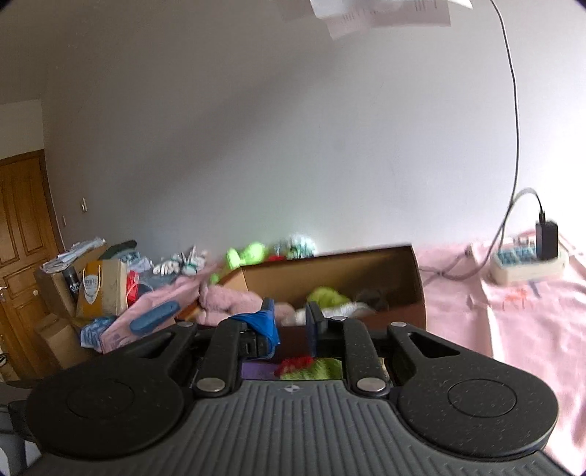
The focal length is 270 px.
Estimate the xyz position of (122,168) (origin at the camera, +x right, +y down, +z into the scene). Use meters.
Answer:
(-0.790, -0.328, 1.059)

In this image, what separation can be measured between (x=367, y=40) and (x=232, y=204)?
0.63 metres

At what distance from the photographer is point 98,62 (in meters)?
0.96

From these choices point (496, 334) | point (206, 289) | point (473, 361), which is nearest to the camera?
point (473, 361)

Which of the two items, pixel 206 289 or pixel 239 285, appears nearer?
pixel 206 289

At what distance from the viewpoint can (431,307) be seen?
0.40m

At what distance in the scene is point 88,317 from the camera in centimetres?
70.5

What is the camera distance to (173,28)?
0.73 m

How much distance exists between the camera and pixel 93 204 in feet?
4.21

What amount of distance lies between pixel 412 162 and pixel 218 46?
68.8cm

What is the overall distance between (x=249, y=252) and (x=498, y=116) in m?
0.75

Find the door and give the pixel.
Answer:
(21,256)

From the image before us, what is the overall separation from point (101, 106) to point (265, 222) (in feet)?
3.68

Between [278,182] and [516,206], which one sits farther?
[278,182]

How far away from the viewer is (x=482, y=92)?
0.46 m

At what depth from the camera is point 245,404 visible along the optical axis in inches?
1.97

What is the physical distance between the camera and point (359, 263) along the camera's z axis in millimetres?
444

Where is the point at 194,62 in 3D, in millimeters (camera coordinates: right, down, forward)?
(-334, -602, 743)
